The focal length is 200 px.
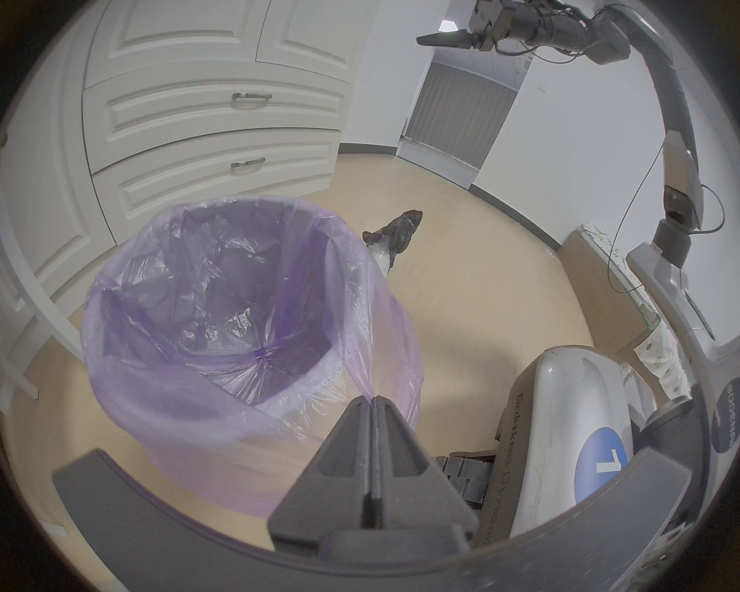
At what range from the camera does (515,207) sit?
5.188ft

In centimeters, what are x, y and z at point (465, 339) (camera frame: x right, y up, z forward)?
(23.7, -10.6, 45.9)

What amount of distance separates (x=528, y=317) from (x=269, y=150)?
1.034 m

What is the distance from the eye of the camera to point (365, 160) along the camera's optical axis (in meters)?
1.454

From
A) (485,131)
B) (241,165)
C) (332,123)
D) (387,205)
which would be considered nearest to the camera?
(241,165)

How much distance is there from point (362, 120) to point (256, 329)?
187.7 centimetres

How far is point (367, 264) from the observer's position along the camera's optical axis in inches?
5.82

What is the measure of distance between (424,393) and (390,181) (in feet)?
4.151

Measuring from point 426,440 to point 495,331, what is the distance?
37.5 centimetres

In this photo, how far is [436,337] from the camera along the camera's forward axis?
0.441 meters

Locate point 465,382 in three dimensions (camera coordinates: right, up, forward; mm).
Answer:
(203, -182, 380)

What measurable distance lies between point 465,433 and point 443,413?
60 mm

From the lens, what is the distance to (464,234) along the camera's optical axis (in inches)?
36.22

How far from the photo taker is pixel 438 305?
51.3 centimetres

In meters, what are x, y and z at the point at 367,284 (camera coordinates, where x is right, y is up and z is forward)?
(-0.002, 0.008, 0.137)

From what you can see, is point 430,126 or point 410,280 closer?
point 410,280

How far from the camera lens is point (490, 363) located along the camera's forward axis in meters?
0.431

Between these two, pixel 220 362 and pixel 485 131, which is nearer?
pixel 220 362

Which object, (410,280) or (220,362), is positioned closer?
(220,362)

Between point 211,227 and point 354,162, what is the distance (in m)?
1.493

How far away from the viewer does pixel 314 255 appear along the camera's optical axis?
18.7 centimetres

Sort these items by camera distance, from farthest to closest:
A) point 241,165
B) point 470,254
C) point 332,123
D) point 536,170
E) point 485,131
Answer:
1. point 485,131
2. point 536,170
3. point 470,254
4. point 332,123
5. point 241,165

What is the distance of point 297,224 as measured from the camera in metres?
0.189
